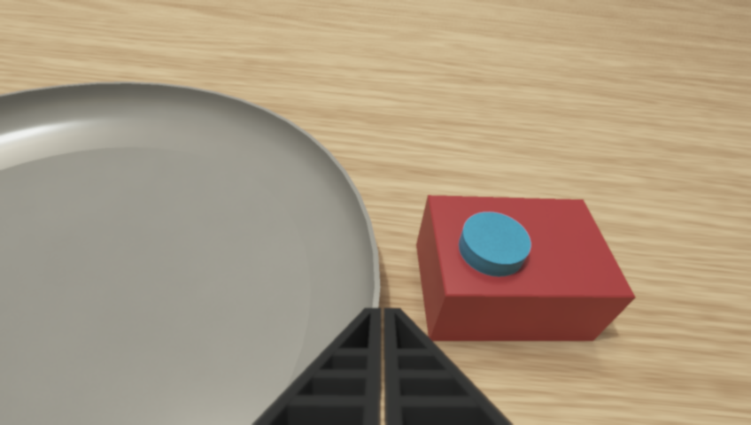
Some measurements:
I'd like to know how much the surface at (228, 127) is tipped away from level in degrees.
39
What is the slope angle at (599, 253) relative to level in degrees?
0
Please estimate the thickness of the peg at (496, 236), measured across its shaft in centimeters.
2.3
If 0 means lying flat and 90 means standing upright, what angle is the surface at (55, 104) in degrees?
67
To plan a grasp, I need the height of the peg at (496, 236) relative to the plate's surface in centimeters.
0.7
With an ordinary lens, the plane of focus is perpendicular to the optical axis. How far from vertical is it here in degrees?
46
